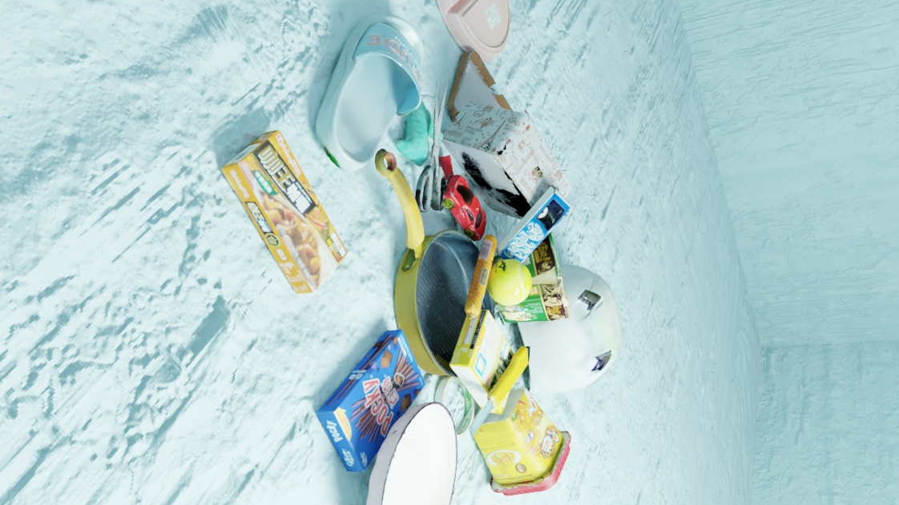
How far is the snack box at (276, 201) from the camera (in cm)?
74.7
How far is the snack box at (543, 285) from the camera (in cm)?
110.8
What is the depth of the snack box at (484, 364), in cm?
98.9
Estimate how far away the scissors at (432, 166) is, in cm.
97.3
